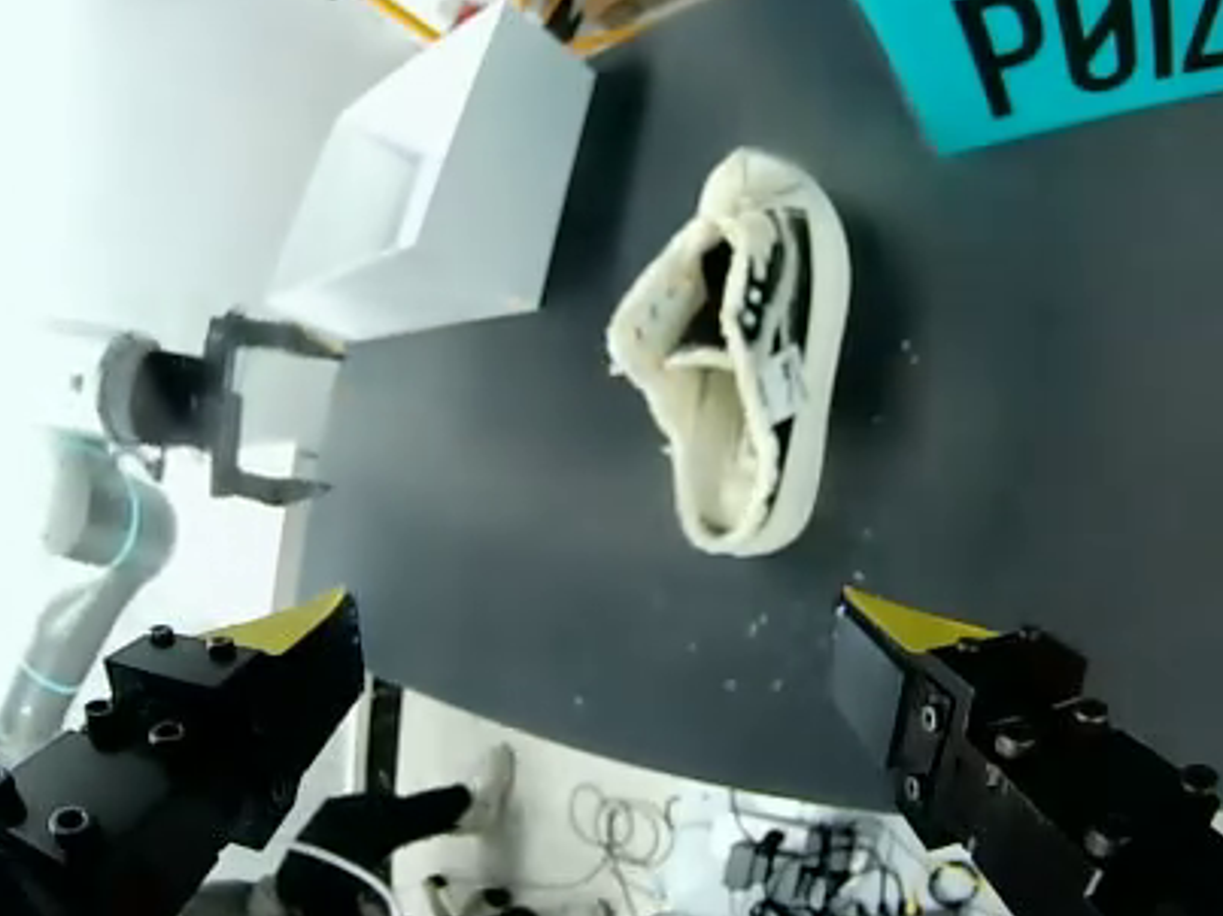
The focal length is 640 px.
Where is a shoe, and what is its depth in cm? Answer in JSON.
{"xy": [729, 326], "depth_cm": 32.3}
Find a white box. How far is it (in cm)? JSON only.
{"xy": [432, 204], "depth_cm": 50.1}
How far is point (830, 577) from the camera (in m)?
0.34
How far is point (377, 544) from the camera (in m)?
0.65
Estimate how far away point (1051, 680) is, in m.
0.07
